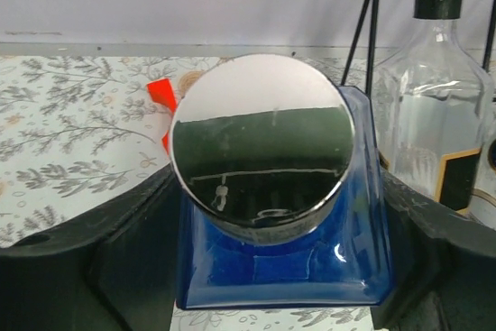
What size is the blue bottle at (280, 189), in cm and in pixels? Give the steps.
Actual size ≈ 6.5 cm
Edge pixels: (276, 56), (285, 306)
Size in pixels = √((285 - 276)² + (306 - 56)²) = 250 px
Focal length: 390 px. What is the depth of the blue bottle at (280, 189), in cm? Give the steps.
Depth = focal length × actual size / size in pixels = 390 × 6.5 / 250 = 10.1 cm
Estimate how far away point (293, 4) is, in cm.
42.0
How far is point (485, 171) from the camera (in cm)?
26.9
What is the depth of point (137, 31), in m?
0.45
